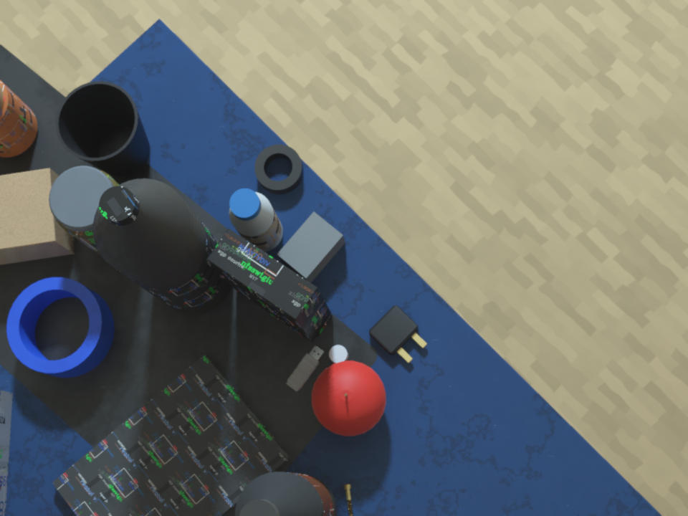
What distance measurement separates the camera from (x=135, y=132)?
1.133 meters

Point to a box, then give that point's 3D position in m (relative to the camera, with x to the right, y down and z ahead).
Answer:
(271,285), at (-0.068, 0.026, 1.019)

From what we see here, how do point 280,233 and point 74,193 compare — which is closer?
point 74,193

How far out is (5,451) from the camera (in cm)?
116.4

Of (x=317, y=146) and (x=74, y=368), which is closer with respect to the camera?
(x=74, y=368)

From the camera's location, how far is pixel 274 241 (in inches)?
46.47

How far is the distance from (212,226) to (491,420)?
37.0 centimetres

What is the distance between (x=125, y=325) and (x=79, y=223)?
0.158m

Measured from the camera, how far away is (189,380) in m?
1.161

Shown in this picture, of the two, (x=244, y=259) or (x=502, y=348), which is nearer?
(x=244, y=259)

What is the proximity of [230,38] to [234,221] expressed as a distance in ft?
3.481

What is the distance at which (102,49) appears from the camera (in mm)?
2106

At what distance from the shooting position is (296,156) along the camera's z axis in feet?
3.940

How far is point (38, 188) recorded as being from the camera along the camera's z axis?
3.827ft

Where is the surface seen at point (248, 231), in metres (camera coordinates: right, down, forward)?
(-0.097, -0.027, 1.111)

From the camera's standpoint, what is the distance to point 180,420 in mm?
1152

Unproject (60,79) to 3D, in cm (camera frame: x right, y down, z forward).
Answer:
(-54.6, -34.4, 209.9)

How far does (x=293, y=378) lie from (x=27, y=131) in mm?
407
